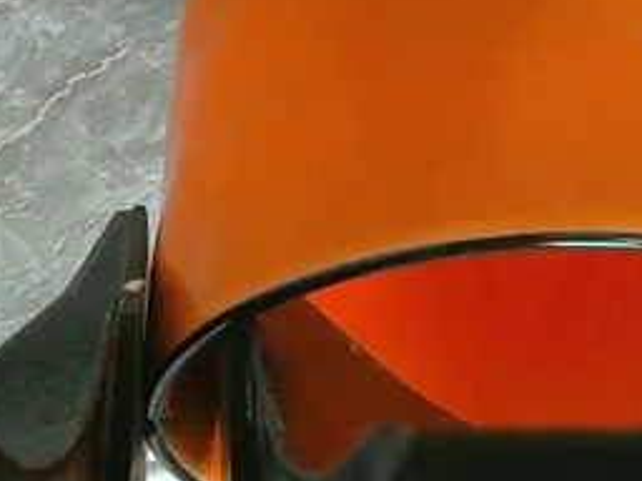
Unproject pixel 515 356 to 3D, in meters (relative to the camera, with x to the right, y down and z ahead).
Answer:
(0.030, 0.018, 0.161)

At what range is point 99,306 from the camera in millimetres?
101

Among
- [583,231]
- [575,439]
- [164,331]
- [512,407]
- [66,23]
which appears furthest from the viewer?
[66,23]

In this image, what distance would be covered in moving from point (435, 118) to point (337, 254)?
1.6 centimetres

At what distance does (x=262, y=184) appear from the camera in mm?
101

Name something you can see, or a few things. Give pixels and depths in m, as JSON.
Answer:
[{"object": "mug", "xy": [487, 26], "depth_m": 0.098}]

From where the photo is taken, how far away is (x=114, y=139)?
207 mm

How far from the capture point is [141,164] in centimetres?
21.5

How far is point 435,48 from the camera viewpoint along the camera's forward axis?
0.098 m

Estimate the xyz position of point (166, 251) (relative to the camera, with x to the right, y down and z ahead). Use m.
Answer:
(-0.018, 0.001, 0.113)

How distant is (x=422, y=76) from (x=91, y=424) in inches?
1.78

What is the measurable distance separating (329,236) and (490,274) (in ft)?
0.273

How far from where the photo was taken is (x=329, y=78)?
102mm

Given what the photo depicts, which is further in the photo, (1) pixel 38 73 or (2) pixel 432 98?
(1) pixel 38 73

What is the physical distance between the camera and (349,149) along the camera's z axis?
0.096 m

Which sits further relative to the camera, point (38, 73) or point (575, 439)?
point (38, 73)

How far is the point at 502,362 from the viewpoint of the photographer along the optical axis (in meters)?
0.161
